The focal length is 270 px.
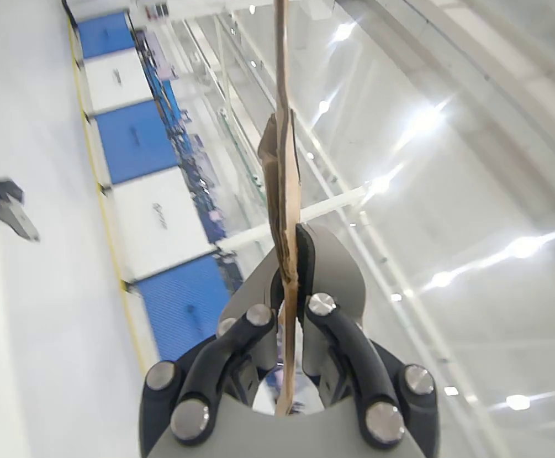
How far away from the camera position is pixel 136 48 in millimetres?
4639

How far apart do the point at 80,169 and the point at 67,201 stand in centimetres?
76.9

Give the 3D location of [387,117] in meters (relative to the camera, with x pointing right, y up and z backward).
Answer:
(1.966, 1.937, -4.620)

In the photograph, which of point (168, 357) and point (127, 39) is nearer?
point (168, 357)

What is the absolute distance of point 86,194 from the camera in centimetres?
306.5

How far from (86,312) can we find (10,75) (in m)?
2.188

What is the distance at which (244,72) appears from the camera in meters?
6.546

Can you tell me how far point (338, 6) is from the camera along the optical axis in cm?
478.6

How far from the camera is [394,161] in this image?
474.2 centimetres

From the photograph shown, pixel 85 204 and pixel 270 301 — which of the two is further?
pixel 85 204

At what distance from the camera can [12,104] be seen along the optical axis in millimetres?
2131

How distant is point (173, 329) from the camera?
3075 mm

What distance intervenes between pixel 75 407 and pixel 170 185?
2.748 m

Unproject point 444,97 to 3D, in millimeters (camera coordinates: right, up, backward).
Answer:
(2557, 1989, -3939)

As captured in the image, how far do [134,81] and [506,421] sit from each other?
794.5 centimetres

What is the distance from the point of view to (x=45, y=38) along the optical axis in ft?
10.826

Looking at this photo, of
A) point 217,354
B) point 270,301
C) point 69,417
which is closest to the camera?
point 217,354

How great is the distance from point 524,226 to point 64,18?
7.934m

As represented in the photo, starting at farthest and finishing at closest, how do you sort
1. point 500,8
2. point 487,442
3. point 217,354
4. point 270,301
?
point 487,442
point 500,8
point 270,301
point 217,354

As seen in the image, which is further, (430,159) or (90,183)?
(430,159)

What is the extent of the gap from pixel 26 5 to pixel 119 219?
9.139ft

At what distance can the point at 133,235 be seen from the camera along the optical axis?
348.4 cm

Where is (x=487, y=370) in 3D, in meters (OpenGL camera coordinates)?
(3.320, -2.214, -3.839)
